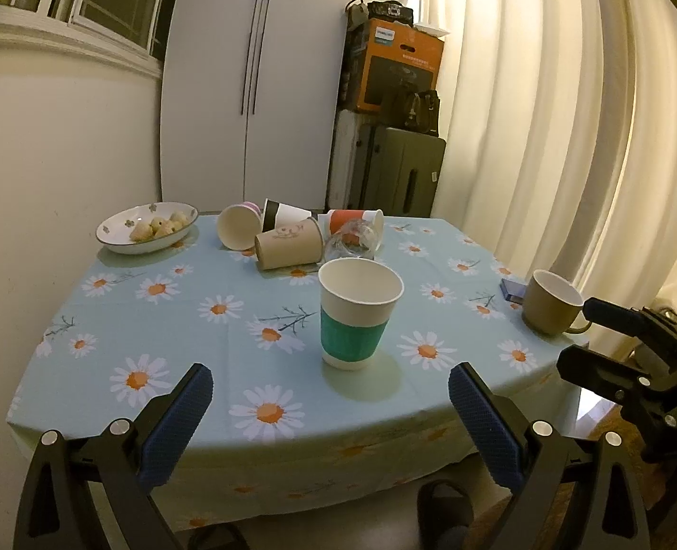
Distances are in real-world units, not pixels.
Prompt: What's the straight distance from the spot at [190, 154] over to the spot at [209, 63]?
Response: around 0.537 m

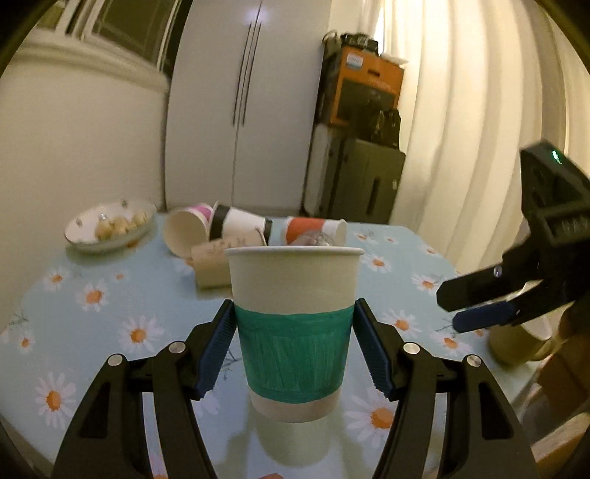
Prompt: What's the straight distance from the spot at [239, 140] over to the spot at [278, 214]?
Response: around 0.610 m

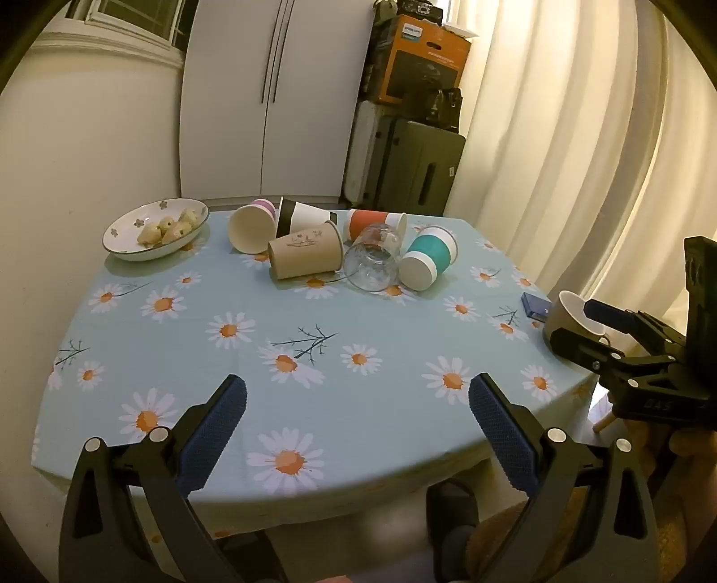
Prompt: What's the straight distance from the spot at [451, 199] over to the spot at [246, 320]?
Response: around 1.281 m

